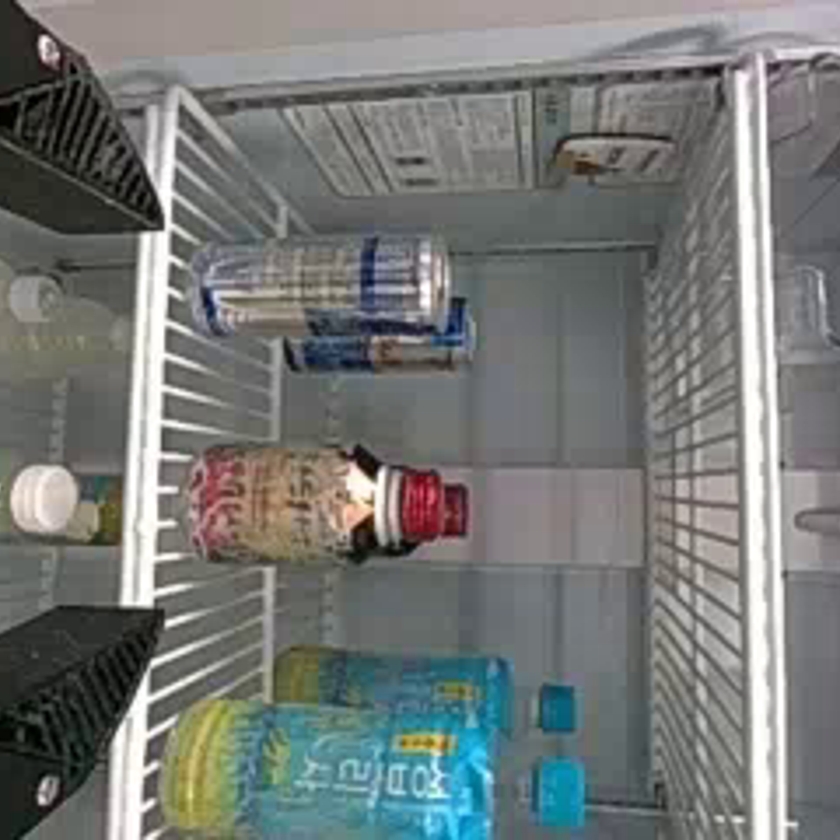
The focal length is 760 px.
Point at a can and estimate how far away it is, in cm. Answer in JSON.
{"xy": [316, 285], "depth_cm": 38.5}
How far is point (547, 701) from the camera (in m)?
0.498
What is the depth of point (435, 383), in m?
0.700
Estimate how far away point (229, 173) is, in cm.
46.0
